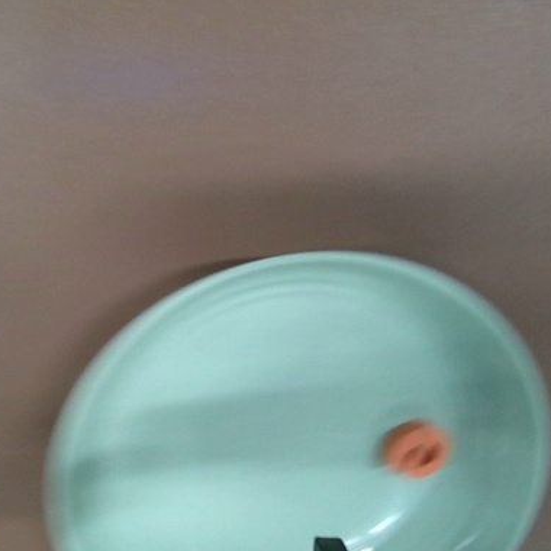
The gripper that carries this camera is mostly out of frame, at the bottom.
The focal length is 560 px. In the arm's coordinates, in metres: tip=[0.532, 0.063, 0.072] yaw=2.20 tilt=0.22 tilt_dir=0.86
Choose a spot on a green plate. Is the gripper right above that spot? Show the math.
Green plate: at (216, 438)
Spot straight below the gripper: (156, 434)
Error right in the picture ≈ 0.026 m
Error up in the picture ≈ -0.004 m
Picture right, in the arm's axes = (cos(yaw), sin(yaw)) = (cos(2.20), sin(2.20)) = (-0.589, 0.808)
Picture up, in the arm's axes = (-sin(yaw), cos(yaw)) = (-0.808, -0.589)
Move = error right × picture right + error up × picture up = 0.026 × (-0.589, 0.808) + (-0.004) × (-0.808, -0.589) = (-0.012, 0.023) m
Target = tip + move = (0.532, 0.063) + (-0.012, 0.023) = (0.520, 0.086) m
Distance to move = √((-0.012)² + 0.023²) = 0.026 m
Lined up (within 0.02 m)? 0.026 ≥ 0.02, so no
